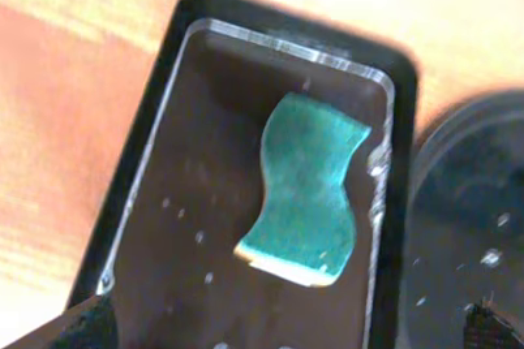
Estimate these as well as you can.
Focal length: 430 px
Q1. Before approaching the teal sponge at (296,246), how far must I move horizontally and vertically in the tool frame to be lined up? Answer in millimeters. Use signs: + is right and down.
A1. 3, 88

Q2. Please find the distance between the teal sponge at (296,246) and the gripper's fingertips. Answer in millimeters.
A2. 172

